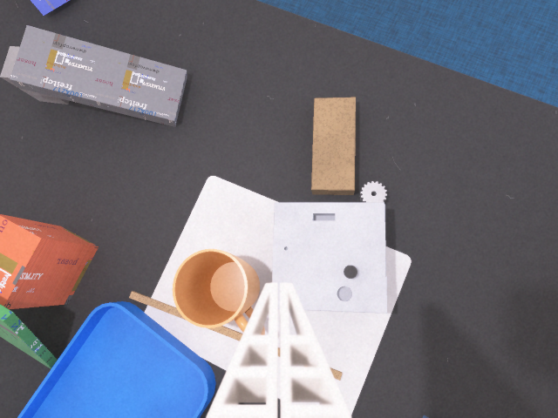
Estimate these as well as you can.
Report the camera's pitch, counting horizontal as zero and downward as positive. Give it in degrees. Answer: 77
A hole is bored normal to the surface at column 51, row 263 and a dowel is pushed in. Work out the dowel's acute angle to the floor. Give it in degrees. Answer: 0
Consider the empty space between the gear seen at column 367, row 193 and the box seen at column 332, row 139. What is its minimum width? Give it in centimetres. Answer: 0.7
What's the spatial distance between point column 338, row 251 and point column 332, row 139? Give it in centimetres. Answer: 14.2
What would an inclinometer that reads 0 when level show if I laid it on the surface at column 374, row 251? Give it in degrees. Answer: 0
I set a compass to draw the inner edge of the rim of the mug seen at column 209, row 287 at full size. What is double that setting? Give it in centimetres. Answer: 7.1
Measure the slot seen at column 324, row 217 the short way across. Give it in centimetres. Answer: 0.8
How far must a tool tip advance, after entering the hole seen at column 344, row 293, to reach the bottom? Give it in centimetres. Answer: 0.8
